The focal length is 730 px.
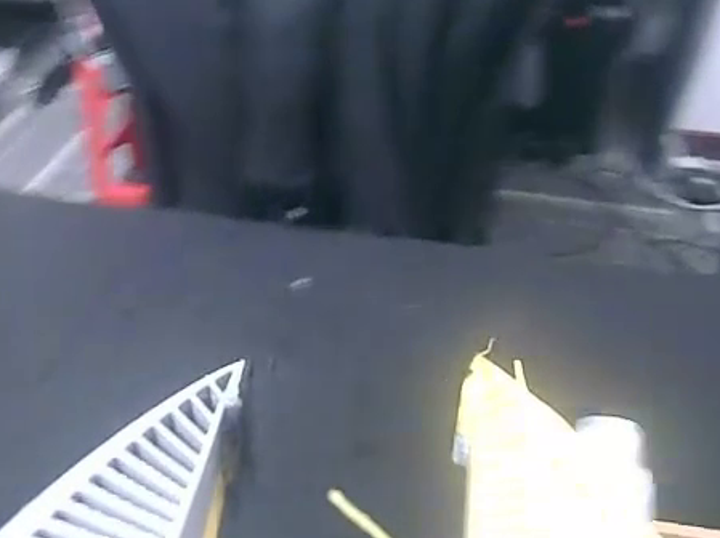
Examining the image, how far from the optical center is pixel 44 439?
0.46 m

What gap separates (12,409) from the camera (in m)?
0.48

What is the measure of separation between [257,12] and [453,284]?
298 mm

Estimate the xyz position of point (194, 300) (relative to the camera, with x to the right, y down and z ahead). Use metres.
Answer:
(-0.124, 0.024, 0.545)

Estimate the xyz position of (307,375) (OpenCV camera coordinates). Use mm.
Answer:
(-35, 71, 488)

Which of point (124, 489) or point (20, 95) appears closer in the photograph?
point (124, 489)

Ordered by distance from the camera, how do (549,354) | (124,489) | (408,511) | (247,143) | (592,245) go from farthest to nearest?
(592,245) > (247,143) > (549,354) > (408,511) > (124,489)

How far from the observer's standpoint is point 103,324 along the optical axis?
1.738ft

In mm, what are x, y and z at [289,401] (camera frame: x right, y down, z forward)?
(-46, 85, 473)

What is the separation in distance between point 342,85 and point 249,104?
0.313 ft

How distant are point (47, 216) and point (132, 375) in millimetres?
212

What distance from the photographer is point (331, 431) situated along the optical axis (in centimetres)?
45.5

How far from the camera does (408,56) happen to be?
652 millimetres

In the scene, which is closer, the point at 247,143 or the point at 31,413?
the point at 31,413

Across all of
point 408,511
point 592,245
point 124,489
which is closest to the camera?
point 124,489

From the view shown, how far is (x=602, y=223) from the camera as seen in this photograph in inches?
64.81

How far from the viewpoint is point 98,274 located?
56.9cm

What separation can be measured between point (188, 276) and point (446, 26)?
318 mm

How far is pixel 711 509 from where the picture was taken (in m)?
0.41

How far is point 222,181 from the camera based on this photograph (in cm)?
77.9

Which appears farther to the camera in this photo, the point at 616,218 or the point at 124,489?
the point at 616,218

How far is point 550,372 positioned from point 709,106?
1462 mm

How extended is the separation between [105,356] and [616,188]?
147.7 centimetres
